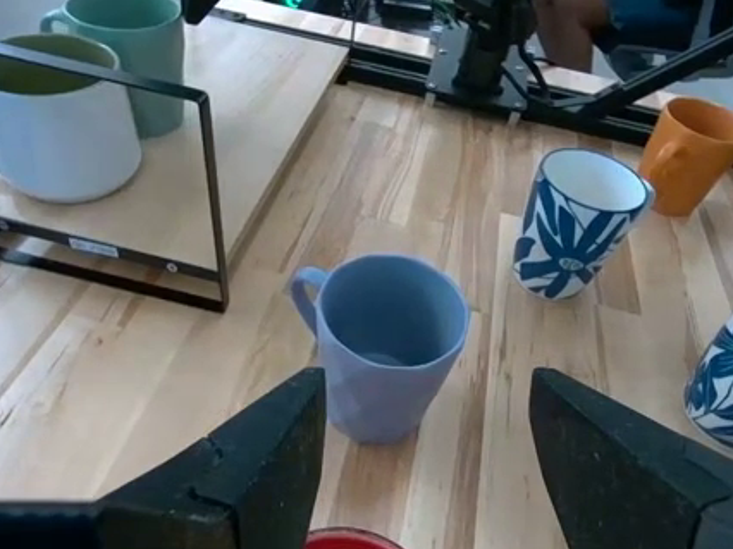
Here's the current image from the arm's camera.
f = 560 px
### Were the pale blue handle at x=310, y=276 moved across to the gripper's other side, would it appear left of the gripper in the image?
No

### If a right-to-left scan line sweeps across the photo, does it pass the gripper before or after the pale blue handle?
Before

